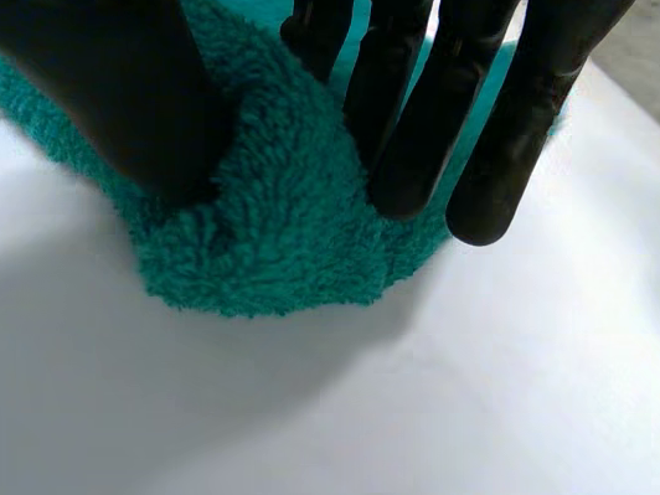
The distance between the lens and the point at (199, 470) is 9.8cm.
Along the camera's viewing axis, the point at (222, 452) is 10.2cm out.
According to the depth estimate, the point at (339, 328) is 13.6cm from the camera.
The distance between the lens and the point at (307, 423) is 11.5cm.
